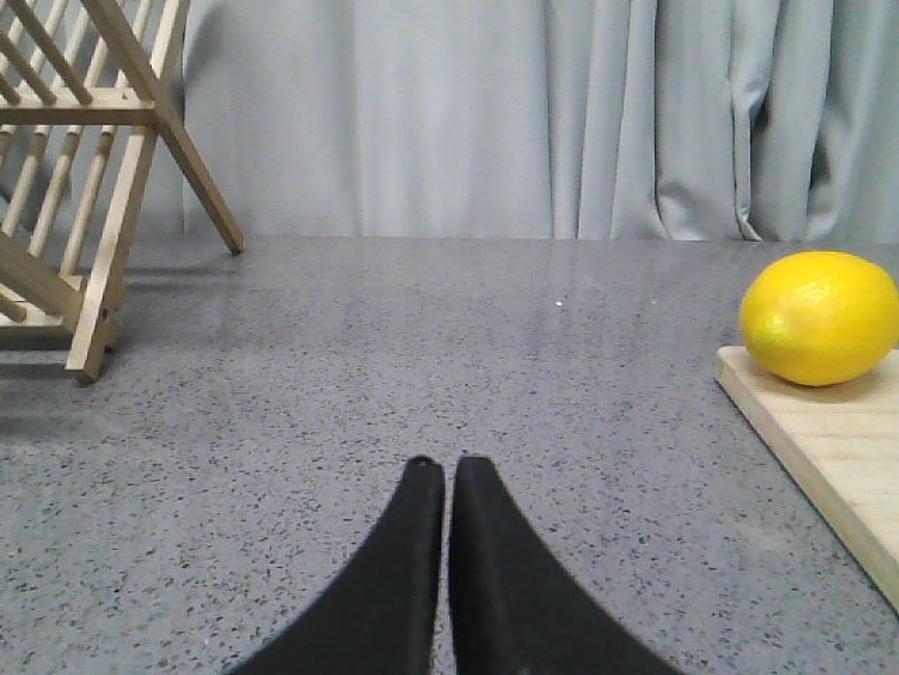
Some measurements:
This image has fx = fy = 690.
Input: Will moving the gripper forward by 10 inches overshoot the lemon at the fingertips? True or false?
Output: true
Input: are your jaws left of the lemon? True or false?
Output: true
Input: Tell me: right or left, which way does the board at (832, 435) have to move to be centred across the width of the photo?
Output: left
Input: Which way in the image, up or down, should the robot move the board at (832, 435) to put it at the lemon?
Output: up
